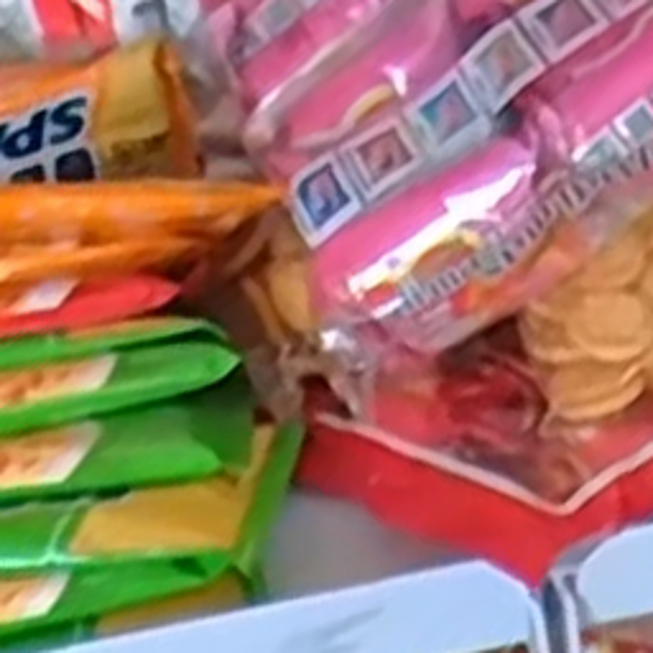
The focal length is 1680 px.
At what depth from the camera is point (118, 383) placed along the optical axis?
466 mm

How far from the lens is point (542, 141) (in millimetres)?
415

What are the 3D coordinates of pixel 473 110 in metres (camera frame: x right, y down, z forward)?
(0.038, -0.056, 0.430)

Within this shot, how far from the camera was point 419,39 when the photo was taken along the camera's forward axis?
1.524 feet

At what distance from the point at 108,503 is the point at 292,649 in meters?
0.063

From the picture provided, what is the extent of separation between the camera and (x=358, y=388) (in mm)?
455

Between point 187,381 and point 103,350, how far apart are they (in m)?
0.025

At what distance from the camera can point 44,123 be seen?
1.711 ft

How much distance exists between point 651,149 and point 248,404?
5.74 inches

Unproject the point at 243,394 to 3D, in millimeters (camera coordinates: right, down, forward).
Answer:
(-24, 20, 495)

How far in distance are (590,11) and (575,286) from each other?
0.077 meters

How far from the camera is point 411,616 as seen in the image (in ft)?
1.452

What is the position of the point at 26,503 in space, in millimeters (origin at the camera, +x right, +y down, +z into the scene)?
(-77, 46, 442)

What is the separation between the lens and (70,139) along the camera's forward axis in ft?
1.728

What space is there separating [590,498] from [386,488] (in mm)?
58

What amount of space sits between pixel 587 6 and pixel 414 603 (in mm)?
162

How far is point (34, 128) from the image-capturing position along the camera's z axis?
0.520 m

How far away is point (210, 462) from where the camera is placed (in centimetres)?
44.5
